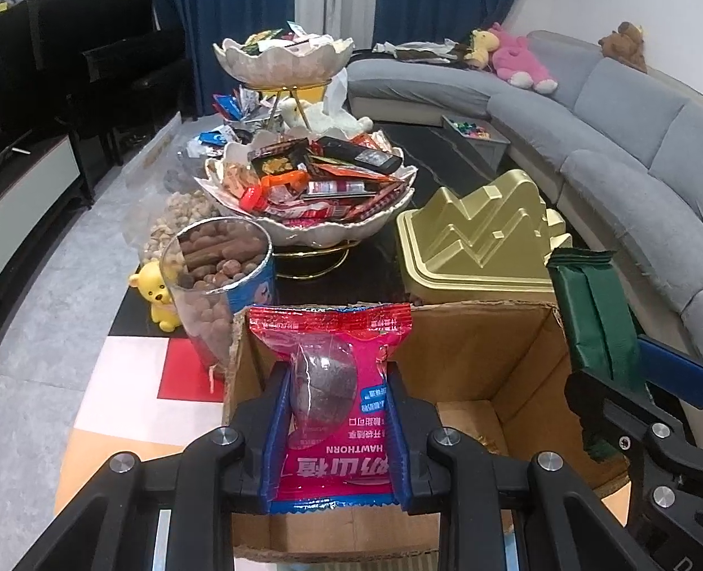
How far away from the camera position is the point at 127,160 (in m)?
1.623

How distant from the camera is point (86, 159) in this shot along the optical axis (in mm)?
1252

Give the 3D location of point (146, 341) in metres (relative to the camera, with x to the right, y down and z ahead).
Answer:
(-0.240, 0.067, 0.354)

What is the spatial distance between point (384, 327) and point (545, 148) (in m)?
1.394

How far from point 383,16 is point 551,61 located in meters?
1.186

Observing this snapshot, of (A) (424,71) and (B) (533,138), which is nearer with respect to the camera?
(B) (533,138)

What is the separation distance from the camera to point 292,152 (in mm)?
469

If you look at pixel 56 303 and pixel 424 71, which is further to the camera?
pixel 424 71

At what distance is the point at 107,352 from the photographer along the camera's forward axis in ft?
1.107

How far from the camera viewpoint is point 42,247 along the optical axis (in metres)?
1.006

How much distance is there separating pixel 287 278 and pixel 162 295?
16.3 centimetres

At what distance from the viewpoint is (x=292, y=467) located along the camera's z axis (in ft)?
0.287

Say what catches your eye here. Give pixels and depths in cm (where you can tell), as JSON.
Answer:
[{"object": "pink packet", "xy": [334, 397], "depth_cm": 9.2}, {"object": "jar", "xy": [221, 284]}, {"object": "gold lid", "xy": [480, 245], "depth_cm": 31.3}, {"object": "box", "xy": [480, 346], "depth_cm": 25.3}]

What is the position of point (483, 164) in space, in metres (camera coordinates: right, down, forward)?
(0.323, -0.291, 0.761)

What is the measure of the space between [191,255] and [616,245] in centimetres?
113.2

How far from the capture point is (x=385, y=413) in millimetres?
93

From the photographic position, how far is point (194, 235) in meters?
0.291
